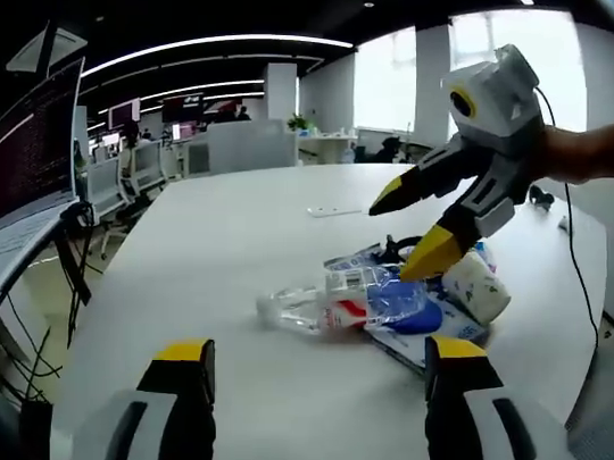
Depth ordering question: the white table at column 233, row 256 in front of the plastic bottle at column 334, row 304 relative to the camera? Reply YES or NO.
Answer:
NO.
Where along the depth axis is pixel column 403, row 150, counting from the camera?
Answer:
2802 millimeters.
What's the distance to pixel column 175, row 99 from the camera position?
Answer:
2574 millimeters.
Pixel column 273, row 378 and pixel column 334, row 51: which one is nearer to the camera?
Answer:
Pixel column 273, row 378.
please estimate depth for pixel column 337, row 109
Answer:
4710 millimeters.
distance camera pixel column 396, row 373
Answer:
186 millimeters.
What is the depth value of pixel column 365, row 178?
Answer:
872 millimeters.
